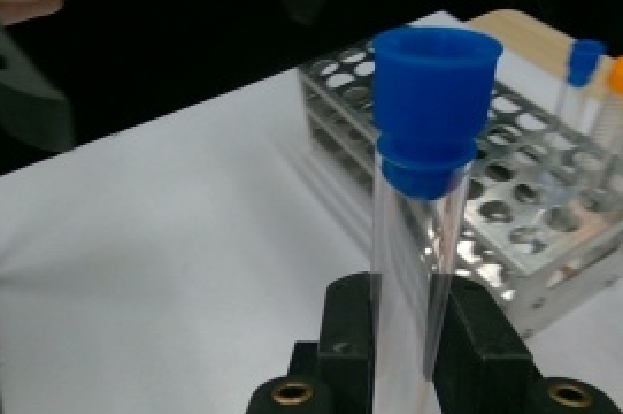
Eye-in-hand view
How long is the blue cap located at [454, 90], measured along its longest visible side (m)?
0.020 m
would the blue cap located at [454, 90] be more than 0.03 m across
no
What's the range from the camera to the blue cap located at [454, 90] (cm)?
5.5 cm
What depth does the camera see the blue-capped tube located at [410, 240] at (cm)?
6.8 cm
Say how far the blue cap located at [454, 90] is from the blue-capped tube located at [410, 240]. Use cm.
2.1 cm
